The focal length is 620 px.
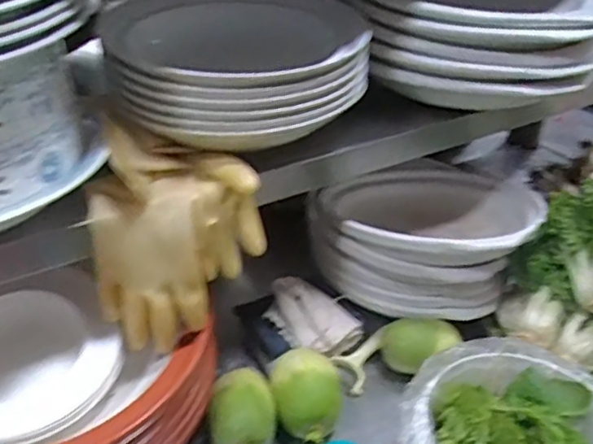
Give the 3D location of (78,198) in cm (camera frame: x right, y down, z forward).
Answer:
(-21.0, -2.3, 59.3)

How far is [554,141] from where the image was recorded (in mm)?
1411

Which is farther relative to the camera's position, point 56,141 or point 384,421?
point 384,421

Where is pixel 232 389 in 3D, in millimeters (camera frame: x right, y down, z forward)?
(-75, 197, 724)

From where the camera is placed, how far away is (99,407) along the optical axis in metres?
0.670

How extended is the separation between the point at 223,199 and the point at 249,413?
0.261m

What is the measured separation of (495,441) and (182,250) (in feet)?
1.199

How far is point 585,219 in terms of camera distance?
81.6cm

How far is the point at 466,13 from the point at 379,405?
1.628ft

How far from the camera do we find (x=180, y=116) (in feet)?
2.027

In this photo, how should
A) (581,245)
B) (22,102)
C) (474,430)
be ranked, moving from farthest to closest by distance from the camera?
(581,245), (474,430), (22,102)

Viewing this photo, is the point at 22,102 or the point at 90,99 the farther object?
the point at 90,99

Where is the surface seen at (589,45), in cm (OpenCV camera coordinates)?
(35.4, -21.3, 74.5)

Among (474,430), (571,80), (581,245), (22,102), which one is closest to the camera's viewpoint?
(22,102)

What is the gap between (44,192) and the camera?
555mm

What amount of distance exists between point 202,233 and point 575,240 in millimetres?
512

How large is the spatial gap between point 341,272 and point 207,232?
30.0 cm

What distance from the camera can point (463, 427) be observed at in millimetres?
623

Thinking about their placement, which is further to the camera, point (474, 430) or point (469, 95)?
point (469, 95)

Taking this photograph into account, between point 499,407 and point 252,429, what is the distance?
0.276m

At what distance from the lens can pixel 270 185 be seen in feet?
3.403

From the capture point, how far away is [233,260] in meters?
0.683

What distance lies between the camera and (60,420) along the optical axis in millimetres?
644
